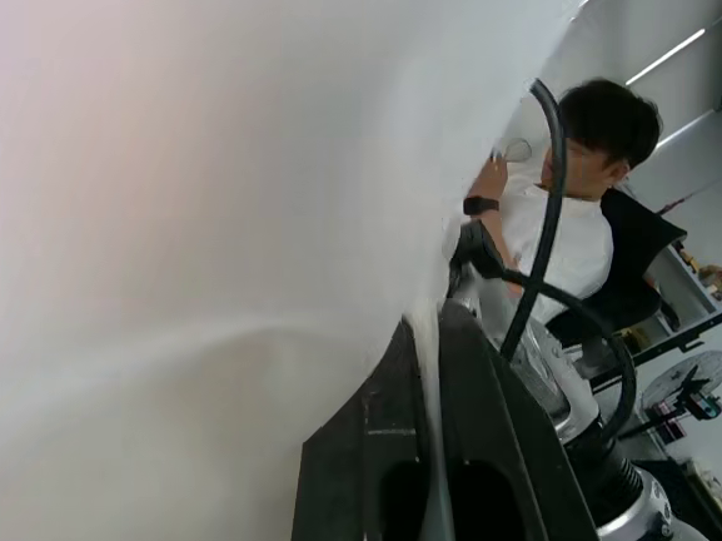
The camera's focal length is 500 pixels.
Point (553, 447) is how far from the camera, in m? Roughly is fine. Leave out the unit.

0.06

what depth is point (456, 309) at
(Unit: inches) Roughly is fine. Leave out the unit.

3

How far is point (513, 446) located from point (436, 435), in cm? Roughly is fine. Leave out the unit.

1

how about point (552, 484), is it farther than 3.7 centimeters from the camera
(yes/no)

Yes

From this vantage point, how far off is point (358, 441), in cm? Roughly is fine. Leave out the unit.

6

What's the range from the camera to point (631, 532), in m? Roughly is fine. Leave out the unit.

0.24

